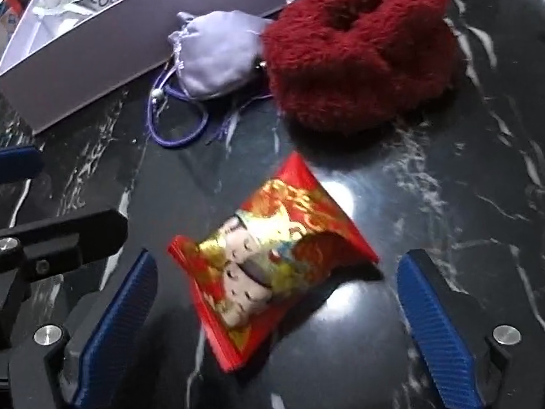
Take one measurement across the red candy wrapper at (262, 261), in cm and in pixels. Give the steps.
Real size ≈ 6.3 cm
Endpoints: (196, 310), (339, 206)
Apparent size = √((339 - 196)² + (310 - 206)²) = 177 px
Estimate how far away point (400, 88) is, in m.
0.17
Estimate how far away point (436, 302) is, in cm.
8.7
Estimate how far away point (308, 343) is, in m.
0.13
